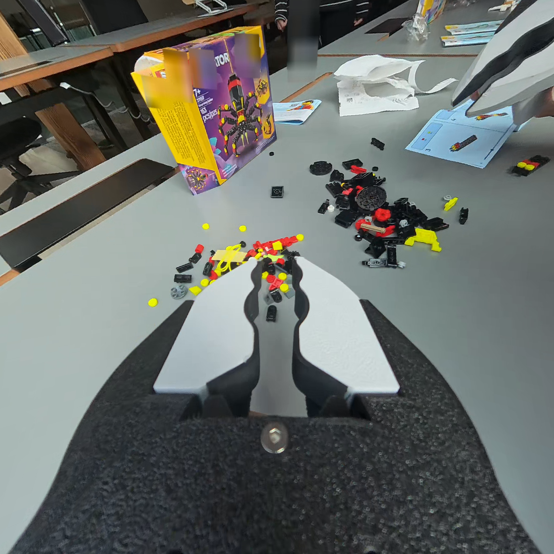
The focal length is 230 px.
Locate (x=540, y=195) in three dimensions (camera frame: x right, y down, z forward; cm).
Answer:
(29.0, -9.0, 25.5)

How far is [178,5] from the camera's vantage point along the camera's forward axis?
10.138 feet

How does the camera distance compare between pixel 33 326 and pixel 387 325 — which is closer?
pixel 387 325

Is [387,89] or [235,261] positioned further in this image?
[387,89]

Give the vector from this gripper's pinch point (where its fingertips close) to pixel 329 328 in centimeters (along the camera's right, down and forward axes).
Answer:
(1.9, 2.7, -6.3)

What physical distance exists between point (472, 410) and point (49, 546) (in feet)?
0.651

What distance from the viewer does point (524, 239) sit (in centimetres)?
22.2

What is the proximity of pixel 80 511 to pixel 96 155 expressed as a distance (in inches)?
105.74

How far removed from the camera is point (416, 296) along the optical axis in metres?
0.199

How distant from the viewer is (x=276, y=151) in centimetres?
38.7

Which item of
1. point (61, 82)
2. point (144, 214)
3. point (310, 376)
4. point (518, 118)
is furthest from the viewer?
point (61, 82)

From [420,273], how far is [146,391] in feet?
0.745

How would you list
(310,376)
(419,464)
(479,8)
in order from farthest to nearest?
(479,8), (310,376), (419,464)

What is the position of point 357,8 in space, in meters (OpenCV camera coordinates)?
(0.427, -1.429, 1.239)

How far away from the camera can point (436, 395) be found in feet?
0.200

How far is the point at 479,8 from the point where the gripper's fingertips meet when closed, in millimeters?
1445

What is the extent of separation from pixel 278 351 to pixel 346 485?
144 mm

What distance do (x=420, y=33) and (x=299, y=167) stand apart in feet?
2.402

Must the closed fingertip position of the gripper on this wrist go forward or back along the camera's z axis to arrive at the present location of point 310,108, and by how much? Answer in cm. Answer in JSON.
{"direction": "forward", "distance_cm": 31.9}

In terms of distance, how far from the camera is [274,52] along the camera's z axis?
130.33 inches

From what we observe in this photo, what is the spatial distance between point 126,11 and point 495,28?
275.9cm

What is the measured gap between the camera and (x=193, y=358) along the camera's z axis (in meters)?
0.070

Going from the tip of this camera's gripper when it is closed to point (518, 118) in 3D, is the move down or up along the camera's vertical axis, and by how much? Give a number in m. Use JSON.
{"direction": "up", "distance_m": 0.135}

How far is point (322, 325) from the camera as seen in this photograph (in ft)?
0.268

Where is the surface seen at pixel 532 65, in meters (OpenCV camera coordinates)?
(0.198, -0.164, 0.181)

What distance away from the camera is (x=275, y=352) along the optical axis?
184 mm

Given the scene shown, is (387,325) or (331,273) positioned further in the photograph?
(331,273)
